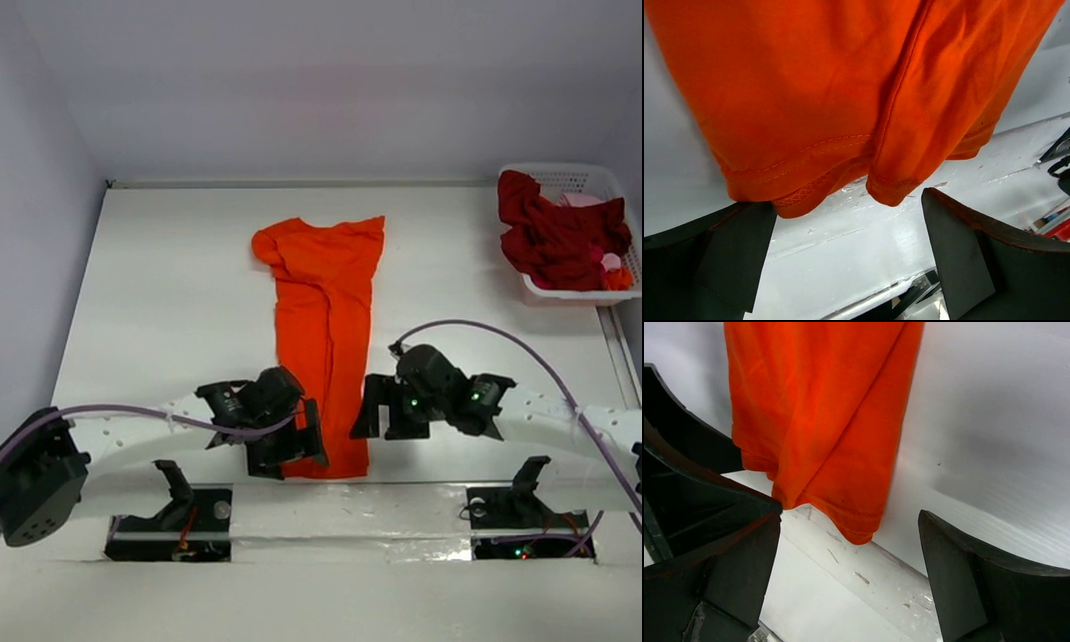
my fingertips and the orange t-shirt at [824, 415]: how far apart, in metres? A rough figure will do. Just the number. 0.07
